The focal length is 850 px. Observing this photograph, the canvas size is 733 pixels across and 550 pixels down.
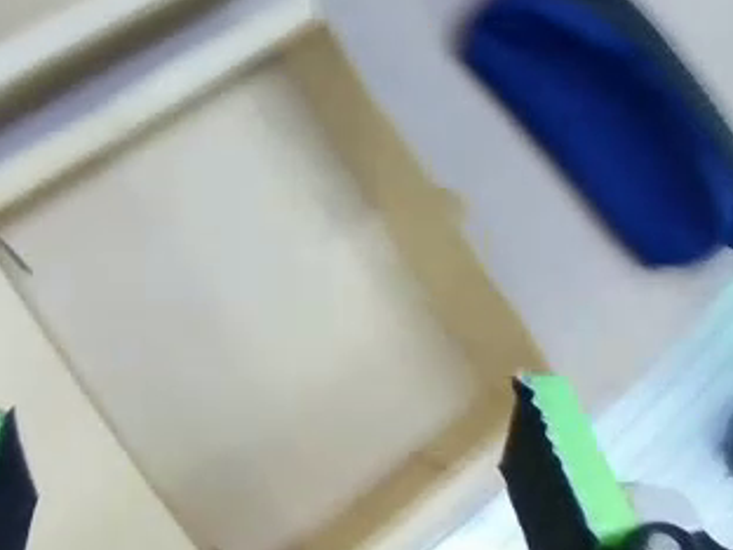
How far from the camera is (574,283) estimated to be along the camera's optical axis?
52.9 cm

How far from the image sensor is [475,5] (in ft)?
1.679

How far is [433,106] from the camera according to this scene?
1.631 ft

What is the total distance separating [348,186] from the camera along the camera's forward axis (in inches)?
18.65

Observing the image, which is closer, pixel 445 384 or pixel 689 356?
pixel 445 384

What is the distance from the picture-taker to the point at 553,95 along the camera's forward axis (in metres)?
0.488

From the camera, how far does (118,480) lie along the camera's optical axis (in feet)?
1.094

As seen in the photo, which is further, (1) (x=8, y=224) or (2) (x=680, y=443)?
(2) (x=680, y=443)

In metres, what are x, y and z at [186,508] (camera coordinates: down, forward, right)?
(0.124, 0.430, -0.091)

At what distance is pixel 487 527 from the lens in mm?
1230

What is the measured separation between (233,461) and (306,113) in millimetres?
193

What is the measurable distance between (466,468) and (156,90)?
228 millimetres

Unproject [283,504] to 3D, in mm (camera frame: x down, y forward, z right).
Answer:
(124, 449, -42)

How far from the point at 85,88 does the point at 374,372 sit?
0.221m

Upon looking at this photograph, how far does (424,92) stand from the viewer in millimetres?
495

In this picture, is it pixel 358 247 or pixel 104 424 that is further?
pixel 358 247

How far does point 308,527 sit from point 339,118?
0.723ft

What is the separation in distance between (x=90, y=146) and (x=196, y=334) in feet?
0.441

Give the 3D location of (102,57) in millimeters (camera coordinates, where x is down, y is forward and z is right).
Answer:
(-106, 393, -128)

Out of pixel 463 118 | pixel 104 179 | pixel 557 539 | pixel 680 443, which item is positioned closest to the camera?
pixel 557 539

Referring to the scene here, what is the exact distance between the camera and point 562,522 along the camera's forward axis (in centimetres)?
11.6

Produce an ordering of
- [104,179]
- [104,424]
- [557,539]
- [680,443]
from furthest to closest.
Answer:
[680,443], [104,179], [104,424], [557,539]

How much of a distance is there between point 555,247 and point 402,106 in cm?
13.1
